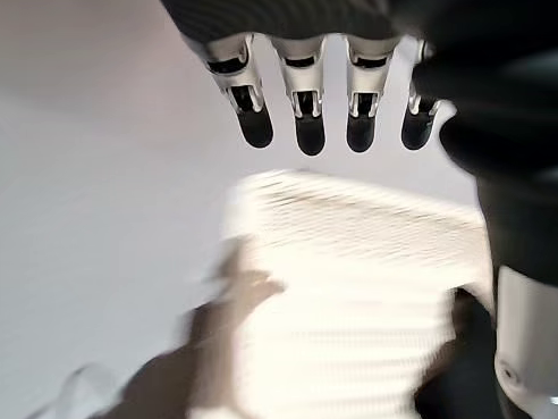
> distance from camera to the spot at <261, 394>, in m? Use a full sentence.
From where the picture was taken, the spot at <261, 394> is about 0.282 meters away.
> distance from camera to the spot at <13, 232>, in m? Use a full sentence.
From where the picture was taken, the spot at <13, 232> is about 0.289 meters away.
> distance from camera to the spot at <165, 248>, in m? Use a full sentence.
From where the picture was taken, the spot at <165, 248> is about 0.312 meters away.
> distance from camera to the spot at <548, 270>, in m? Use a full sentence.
From where the picture was taken, the spot at <548, 270> is about 0.059 meters away.
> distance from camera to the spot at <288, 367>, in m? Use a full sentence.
From where the picture was taken, the spot at <288, 367> is about 0.297 meters away.
